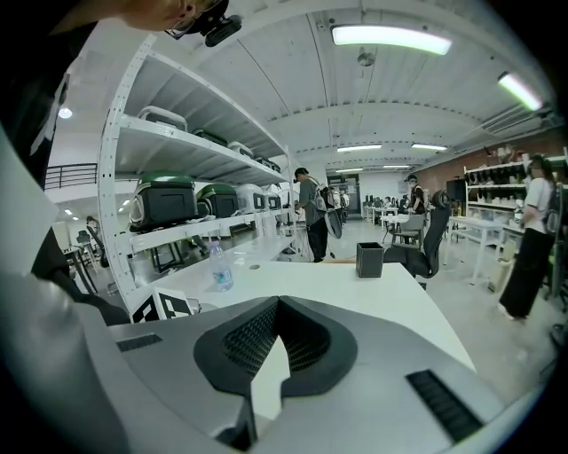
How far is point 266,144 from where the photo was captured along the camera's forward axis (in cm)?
139.7

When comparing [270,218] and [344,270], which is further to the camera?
[270,218]

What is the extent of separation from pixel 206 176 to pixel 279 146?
0.93 metres

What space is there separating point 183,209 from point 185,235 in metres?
0.17

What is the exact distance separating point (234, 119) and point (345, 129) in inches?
111.12

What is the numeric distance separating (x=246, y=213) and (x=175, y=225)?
0.54 meters

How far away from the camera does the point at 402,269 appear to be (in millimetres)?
442

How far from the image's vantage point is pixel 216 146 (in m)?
0.61

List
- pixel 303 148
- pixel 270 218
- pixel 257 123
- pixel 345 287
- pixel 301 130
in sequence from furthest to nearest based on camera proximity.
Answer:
pixel 303 148
pixel 301 130
pixel 270 218
pixel 257 123
pixel 345 287

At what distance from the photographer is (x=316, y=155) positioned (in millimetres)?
3748

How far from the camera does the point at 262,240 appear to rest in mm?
1839

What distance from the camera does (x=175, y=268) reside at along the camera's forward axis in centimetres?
188.3

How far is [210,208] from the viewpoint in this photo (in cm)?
77.6

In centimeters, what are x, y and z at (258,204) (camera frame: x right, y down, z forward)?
(-22.3, -21.8, 119.6)

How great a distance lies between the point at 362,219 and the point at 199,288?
16.456ft

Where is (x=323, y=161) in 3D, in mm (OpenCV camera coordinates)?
(1371, -2268, 4194)

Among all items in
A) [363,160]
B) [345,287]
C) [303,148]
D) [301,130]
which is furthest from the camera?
[363,160]

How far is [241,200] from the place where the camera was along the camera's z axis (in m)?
1.06

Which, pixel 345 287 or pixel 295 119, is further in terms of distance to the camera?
pixel 295 119

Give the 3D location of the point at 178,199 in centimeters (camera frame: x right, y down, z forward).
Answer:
(-49.6, -13.9, 53.7)

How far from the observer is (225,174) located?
3.677 ft

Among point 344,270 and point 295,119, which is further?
point 295,119

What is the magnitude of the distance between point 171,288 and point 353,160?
18.138 feet
